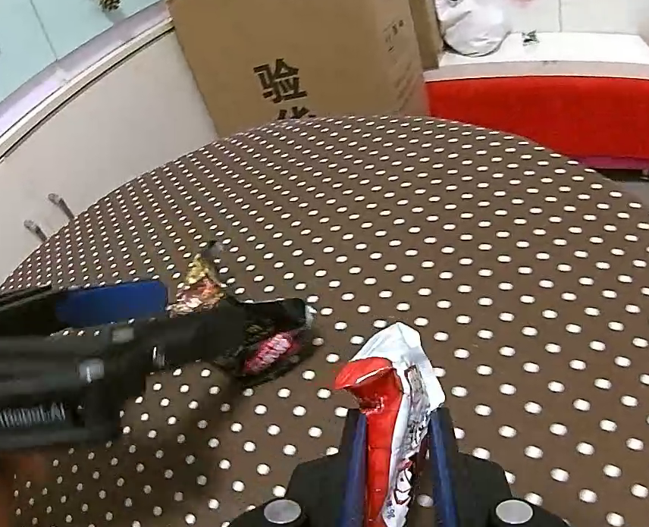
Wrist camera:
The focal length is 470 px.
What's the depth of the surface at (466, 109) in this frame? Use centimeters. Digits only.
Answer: 123.0
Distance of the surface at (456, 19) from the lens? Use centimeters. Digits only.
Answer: 118.1
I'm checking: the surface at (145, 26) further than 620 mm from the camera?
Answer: Yes
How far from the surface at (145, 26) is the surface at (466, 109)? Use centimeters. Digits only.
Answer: 89.5
